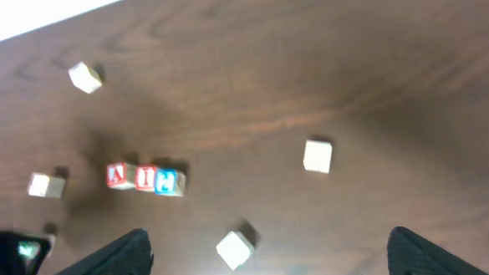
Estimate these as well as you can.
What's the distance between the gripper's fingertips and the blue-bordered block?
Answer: approx. 299 mm
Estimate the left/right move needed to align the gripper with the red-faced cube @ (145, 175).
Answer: 167 mm to the left
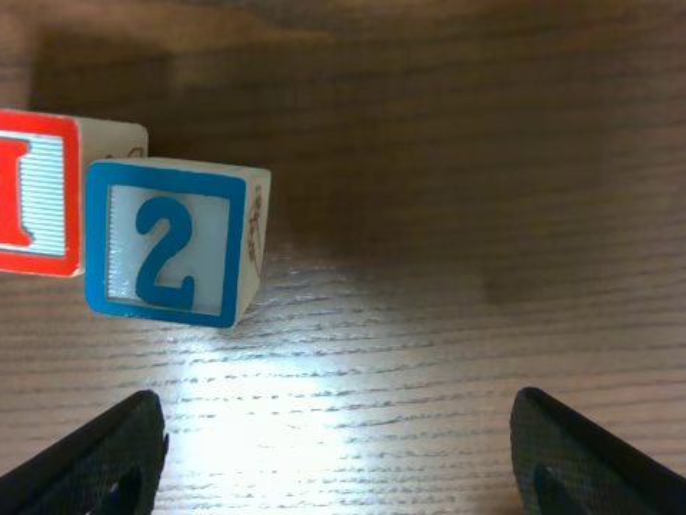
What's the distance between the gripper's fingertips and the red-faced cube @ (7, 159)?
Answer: approx. 79 mm
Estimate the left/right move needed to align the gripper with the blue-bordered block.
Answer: 28 mm to the left
